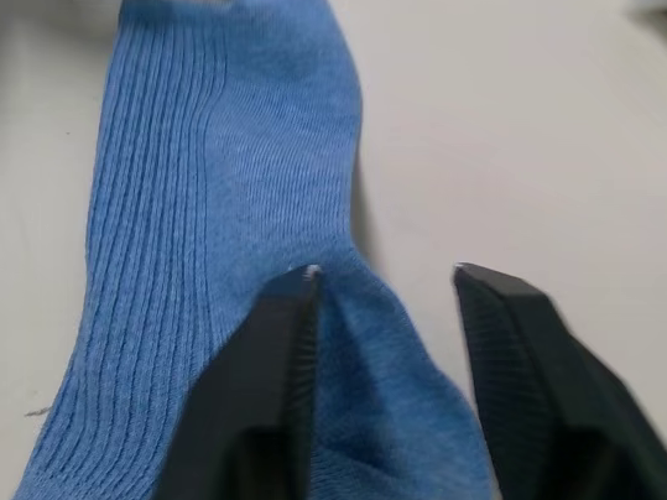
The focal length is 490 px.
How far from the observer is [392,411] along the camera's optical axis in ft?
0.320

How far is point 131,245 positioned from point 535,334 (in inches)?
3.88

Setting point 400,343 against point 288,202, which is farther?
point 288,202

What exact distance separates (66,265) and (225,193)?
0.148ft

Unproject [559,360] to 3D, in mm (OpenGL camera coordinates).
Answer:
(31, -15, -65)

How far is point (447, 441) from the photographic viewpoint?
9.4cm

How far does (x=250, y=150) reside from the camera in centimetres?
13.8

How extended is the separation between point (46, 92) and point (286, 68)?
8.0 centimetres

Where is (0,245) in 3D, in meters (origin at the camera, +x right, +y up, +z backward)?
(-0.091, 0.001, -0.134)

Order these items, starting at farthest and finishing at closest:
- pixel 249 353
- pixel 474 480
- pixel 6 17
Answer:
pixel 6 17, pixel 474 480, pixel 249 353

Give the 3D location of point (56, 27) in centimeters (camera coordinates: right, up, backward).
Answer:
(-10.1, 8.1, -17.5)

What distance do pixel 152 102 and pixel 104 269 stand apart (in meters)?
0.056

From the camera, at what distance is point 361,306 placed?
0.105m

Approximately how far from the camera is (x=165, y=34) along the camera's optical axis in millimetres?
158

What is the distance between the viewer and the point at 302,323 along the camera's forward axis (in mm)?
75

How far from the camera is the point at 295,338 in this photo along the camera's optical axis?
2.79 inches

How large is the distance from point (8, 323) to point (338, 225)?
85mm

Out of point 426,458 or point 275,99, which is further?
point 275,99

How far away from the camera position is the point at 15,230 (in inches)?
5.33

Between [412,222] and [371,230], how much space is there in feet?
0.039

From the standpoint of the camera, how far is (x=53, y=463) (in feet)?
0.337

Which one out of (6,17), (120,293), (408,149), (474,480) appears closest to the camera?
(474,480)

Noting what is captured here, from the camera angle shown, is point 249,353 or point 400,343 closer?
point 249,353
